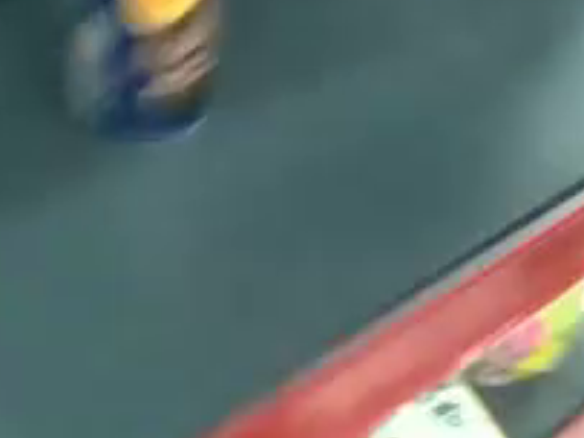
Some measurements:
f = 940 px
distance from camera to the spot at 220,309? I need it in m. approximately 0.386 metres
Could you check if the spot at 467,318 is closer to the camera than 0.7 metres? yes
